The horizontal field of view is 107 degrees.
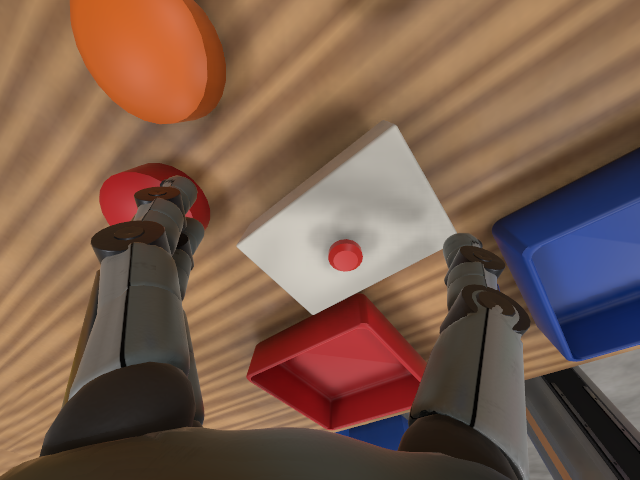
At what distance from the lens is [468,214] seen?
0.204m

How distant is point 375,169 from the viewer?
5.38 inches

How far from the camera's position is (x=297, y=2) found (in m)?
0.140

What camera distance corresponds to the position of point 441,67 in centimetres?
15.3

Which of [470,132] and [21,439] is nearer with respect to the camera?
[470,132]

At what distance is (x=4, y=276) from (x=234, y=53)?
36.6cm

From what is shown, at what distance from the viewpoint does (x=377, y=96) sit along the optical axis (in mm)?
162

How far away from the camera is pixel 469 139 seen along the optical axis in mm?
174

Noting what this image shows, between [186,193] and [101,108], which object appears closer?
[186,193]

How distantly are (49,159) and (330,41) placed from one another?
0.803ft

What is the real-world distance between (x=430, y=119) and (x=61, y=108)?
273mm

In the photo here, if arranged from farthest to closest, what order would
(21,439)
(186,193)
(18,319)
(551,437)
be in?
(21,439) > (551,437) > (18,319) > (186,193)

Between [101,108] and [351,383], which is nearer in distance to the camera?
[101,108]

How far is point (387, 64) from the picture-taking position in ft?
0.502

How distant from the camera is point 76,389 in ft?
0.122

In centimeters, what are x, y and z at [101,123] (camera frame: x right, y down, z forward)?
(-16.7, -8.9, 18.0)

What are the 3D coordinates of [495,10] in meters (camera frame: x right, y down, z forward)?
(0.103, -0.135, 0.138)

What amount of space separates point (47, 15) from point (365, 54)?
203mm

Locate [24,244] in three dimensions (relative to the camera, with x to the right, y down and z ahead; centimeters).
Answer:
(-30.7, 0.5, 24.4)

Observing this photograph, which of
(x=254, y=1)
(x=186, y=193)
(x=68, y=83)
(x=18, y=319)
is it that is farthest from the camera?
(x=18, y=319)

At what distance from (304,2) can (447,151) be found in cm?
13.5

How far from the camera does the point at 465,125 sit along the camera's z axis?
169 mm

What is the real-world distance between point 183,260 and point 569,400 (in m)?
0.851
